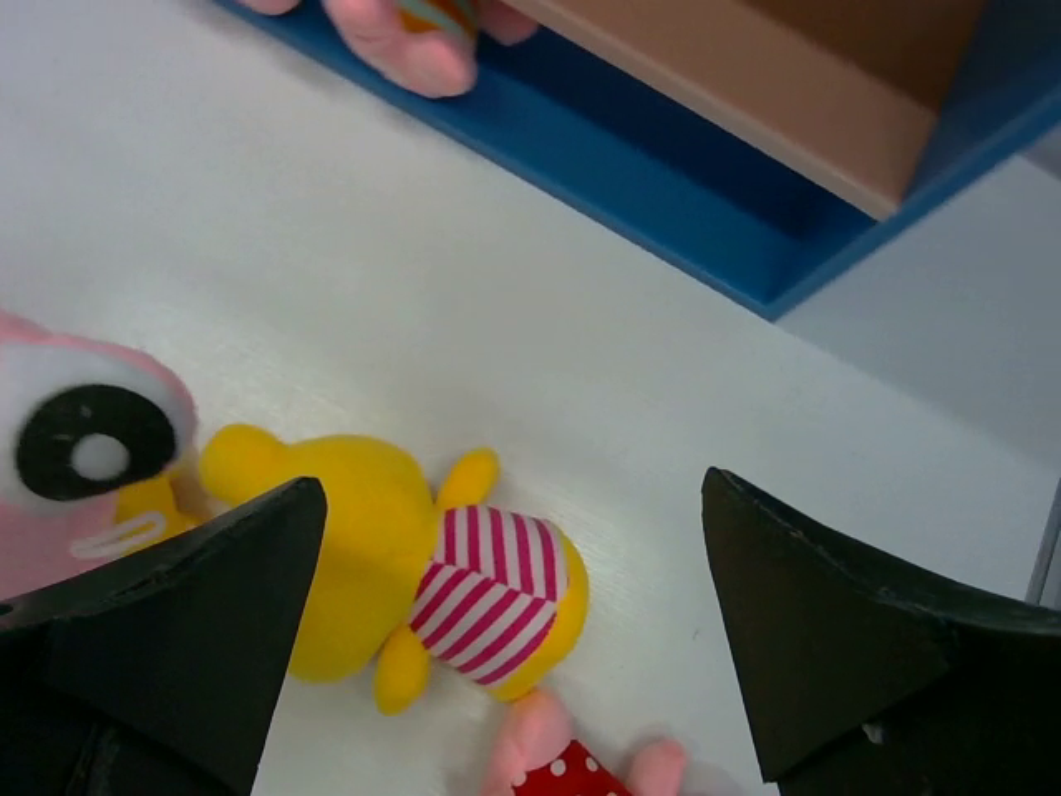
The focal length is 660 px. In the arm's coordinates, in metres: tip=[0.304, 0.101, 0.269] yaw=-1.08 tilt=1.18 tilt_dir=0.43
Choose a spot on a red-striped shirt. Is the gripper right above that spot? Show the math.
Red-striped shirt: at (494, 579)
Spot straight below the gripper: (474, 550)
Offset right in the picture ≈ 0.009 m
Offset up in the picture ≈ -0.014 m
Picture right, in the arm's axes = (cos(yaw), sin(yaw)) = (cos(-1.08), sin(-1.08)) = (0.471, -0.882)
Picture up, in the arm's axes = (-sin(yaw), cos(yaw)) = (0.882, 0.471)
Move = offset right * picture right + offset up * picture up = 0.009 * (0.471, -0.882) + (-0.014) * (0.882, 0.471) = (-0.008, -0.015) m
New position = tip + move = (0.304, 0.101) + (-0.008, -0.015) = (0.296, 0.086) m
Distance to move = sqrt((-0.008)^2 + (-0.015)^2) = 0.017 m
Lined up (within 0.02 m)? 0.017 < 0.02, so yes
